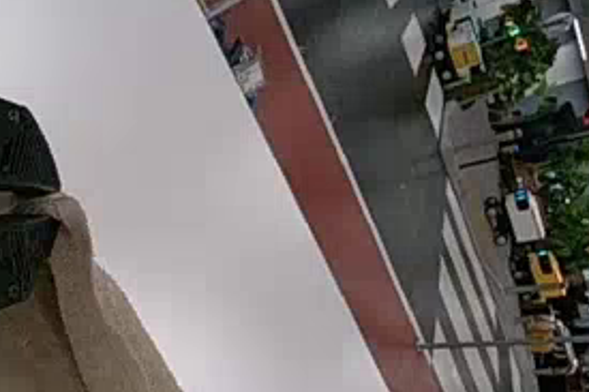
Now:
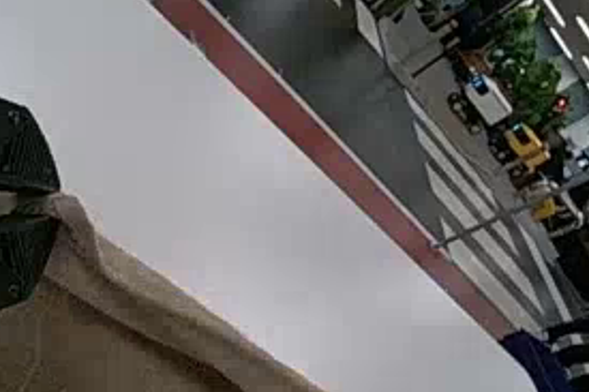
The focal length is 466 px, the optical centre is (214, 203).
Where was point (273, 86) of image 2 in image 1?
[319, 131]
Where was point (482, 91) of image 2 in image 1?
[522, 206]
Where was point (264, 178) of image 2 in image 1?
[259, 270]
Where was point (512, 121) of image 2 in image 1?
[541, 245]
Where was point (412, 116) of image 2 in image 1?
[444, 205]
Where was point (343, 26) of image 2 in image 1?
[411, 95]
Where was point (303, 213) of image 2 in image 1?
[289, 322]
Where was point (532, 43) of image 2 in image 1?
[587, 178]
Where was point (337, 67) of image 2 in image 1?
[389, 133]
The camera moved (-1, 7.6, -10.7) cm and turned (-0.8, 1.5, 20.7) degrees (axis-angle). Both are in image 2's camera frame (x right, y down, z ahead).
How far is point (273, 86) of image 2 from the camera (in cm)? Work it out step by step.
Match in image 1: (319, 131)
Lens distortion: small
With the camera's turn undone = (319, 131) rotated by (0.8, -1.5, -20.7) degrees = (274, 95)
Parallax in y = 95 - 86 = 9 px, too small to triangulate
Depth ~ 301.0 cm
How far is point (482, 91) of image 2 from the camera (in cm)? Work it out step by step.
Match in image 1: (522, 206)
Lens distortion: small
With the camera's turn undone = (522, 206) rotated by (0.8, -1.5, -20.7) degrees = (486, 94)
Parallax in x = 486 - 482 = 4 px, too small to triangulate
Depth ~ 751.0 cm
